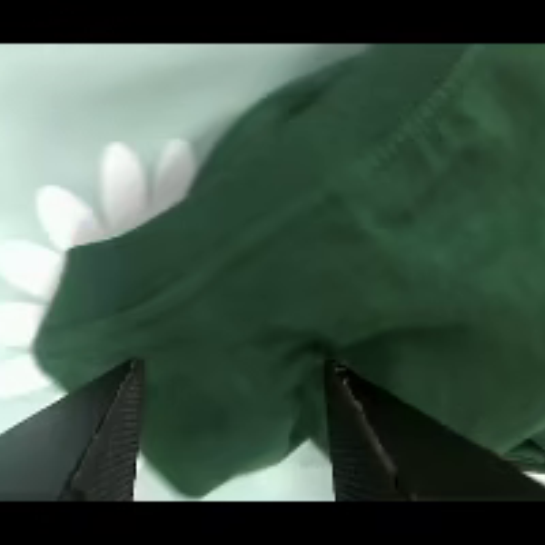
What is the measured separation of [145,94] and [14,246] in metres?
0.058

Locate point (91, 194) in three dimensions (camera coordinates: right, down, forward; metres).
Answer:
(-0.054, -0.023, 0.193)

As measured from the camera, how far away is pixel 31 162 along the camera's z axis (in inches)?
7.06

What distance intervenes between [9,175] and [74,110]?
0.084ft

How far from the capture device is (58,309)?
0.196 m

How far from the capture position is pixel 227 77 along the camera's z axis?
204mm

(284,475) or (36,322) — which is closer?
(36,322)

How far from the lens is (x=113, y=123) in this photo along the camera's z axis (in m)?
0.189

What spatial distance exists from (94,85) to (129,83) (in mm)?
11

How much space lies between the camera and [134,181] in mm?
199

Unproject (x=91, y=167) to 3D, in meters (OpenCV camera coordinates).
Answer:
(-0.053, -0.031, 0.190)

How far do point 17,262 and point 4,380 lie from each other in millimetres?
38

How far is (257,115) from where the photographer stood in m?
0.210

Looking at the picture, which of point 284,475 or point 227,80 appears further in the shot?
point 284,475

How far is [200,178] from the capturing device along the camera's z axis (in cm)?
21.0

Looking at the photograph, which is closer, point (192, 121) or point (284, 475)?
point (192, 121)

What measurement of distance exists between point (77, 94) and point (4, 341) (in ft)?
0.251

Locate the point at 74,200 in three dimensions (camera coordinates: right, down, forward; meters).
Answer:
(-0.058, -0.021, 0.191)

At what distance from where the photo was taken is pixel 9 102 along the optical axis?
6.71 inches

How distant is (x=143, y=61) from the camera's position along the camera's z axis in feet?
0.614
